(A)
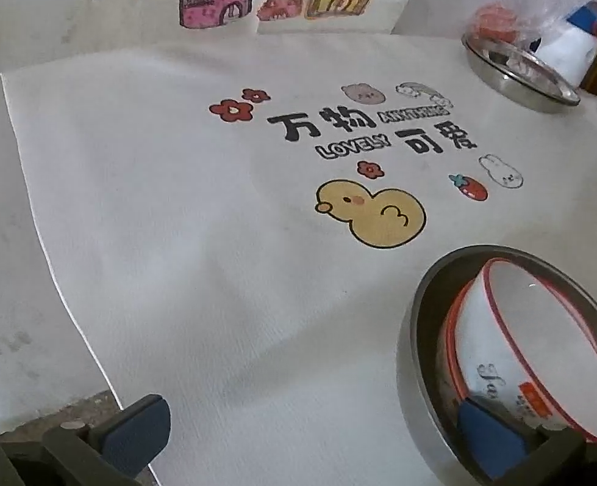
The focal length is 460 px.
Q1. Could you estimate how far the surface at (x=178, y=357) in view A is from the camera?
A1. 0.187 m

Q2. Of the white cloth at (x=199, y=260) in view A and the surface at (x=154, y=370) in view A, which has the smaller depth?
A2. The surface at (x=154, y=370) in view A

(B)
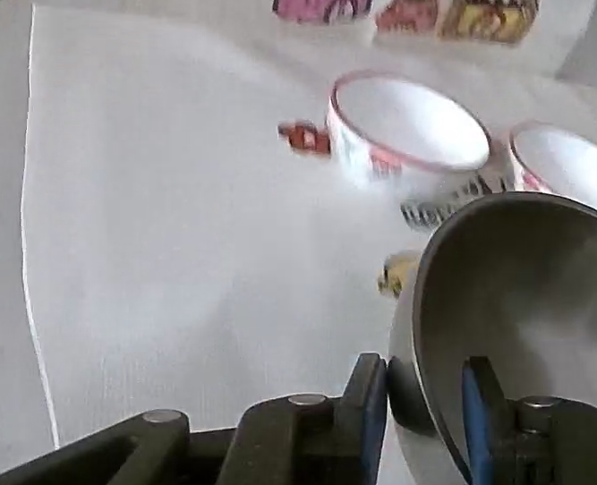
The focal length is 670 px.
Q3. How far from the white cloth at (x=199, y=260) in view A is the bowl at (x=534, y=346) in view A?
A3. 0.163 m

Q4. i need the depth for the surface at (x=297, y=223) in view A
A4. 0.262 m

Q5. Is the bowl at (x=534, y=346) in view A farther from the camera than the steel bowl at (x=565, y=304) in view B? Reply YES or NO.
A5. NO

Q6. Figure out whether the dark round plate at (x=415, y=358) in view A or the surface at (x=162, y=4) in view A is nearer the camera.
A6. The dark round plate at (x=415, y=358) in view A

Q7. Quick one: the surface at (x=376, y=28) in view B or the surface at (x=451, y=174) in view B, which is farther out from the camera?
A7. The surface at (x=376, y=28) in view B

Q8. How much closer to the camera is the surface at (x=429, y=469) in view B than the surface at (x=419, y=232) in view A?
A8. 0.145 m

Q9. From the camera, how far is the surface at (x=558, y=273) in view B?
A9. 0.198 m

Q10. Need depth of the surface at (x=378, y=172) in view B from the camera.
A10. 0.326 m

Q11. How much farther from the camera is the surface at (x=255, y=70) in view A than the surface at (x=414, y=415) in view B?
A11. 0.240 m

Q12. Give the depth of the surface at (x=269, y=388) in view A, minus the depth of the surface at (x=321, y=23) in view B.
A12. -0.293 m

